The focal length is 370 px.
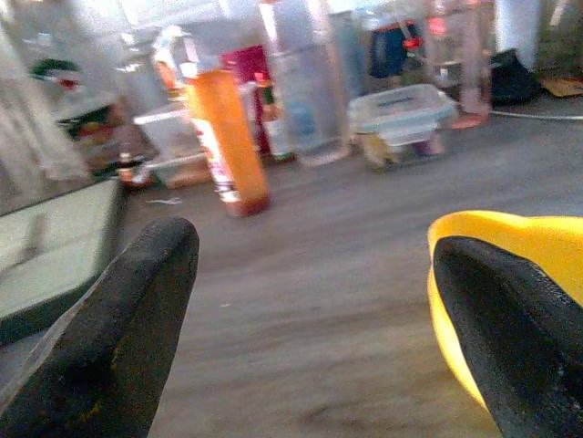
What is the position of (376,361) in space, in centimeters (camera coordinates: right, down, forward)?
(4.4, 7.8, 20.3)

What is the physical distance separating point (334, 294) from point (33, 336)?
254mm

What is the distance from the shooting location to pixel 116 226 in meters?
0.46

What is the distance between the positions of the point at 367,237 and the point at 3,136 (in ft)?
2.77

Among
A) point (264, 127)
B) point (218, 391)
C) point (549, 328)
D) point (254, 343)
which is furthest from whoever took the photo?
point (264, 127)

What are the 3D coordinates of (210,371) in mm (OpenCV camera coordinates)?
(-52, 93, 226)

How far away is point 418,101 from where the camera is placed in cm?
43.0

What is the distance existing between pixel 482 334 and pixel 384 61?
1.900 ft

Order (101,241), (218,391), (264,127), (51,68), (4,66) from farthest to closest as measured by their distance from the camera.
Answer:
(4,66) > (51,68) > (264,127) > (101,241) > (218,391)

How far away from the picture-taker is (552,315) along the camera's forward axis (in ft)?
0.21

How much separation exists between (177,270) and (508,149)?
0.41 metres

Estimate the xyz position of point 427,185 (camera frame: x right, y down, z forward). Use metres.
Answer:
(0.130, -0.033, 0.370)

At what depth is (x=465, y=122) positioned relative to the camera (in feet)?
1.60

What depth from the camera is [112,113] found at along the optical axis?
2.147ft

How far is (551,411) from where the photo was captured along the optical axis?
0.06m

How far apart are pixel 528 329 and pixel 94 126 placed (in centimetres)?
72.7

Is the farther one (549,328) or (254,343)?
(254,343)

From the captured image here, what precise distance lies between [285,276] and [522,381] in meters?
0.23

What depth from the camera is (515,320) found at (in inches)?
2.73

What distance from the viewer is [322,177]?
0.46 metres

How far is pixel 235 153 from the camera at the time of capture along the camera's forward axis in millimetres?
381
